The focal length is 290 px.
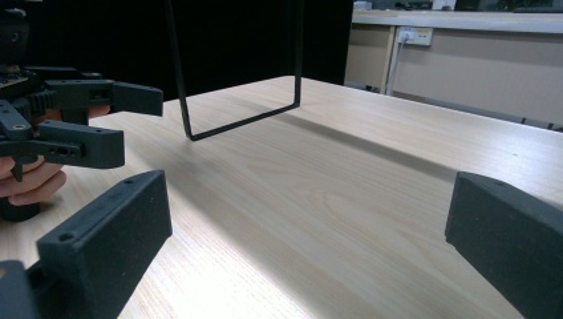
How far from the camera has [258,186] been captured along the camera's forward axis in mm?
249

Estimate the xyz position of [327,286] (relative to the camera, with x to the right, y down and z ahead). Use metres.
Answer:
(0.026, 0.071, 0.162)

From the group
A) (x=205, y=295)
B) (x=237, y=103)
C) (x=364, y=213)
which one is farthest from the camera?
(x=237, y=103)

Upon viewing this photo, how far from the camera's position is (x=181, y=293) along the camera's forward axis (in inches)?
6.16

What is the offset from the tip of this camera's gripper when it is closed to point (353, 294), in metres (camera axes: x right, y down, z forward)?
(0.031, 0.067, 0.045)

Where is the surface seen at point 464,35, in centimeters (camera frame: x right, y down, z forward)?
(84.6, -57.5, 132.5)

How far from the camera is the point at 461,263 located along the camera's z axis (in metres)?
0.176

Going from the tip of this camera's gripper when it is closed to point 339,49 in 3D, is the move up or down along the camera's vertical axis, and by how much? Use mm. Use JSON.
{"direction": "up", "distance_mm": 530}

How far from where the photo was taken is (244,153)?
0.982 ft

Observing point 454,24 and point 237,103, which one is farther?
point 454,24

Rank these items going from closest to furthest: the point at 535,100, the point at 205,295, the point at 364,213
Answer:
the point at 205,295
the point at 364,213
the point at 535,100

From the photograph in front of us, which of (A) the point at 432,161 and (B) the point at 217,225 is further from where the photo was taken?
(A) the point at 432,161

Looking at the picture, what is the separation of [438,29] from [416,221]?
1506 millimetres

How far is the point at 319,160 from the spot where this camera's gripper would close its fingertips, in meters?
0.181

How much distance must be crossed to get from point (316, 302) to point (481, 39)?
5.116 feet

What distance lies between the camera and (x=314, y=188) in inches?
9.79

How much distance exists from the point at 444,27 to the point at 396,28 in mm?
226

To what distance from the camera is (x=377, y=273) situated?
170 millimetres

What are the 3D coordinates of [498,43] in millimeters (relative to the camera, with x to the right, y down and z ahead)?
(948, -507, 1249)

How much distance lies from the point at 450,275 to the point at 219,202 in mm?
162

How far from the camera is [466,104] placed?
1415 millimetres

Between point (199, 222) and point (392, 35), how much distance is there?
1622mm

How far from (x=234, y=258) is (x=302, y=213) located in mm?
64

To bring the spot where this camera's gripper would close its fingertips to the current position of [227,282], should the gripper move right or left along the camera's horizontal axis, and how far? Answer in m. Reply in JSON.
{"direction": "left", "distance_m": 0.039}

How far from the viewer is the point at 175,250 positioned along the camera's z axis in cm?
18.1

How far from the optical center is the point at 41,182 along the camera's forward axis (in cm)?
20.6
